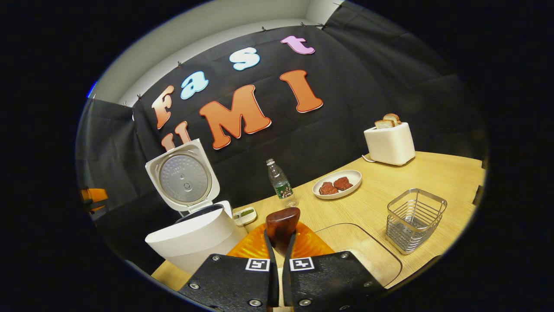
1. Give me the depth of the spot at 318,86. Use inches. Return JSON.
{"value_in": 25.3}
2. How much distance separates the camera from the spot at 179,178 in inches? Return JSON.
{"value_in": 14.3}
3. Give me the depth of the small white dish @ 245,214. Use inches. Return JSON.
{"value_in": 22.6}
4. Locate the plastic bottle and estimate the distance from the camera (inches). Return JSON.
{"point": [280, 184], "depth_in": 18.9}
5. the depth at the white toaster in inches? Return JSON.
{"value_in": 14.8}
